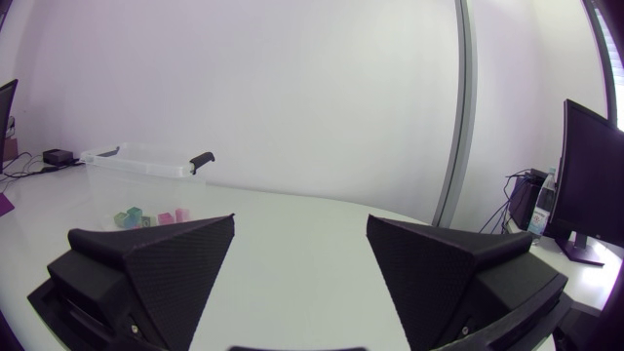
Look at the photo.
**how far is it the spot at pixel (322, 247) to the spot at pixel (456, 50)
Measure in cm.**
~98.5 centimetres

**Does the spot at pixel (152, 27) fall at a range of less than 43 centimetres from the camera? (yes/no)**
No

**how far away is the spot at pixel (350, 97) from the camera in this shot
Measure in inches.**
~29.5 inches

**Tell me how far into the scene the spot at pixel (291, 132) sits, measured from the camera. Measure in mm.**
~763 millimetres

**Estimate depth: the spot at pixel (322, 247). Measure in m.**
~0.474 metres

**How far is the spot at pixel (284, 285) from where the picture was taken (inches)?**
~13.2 inches

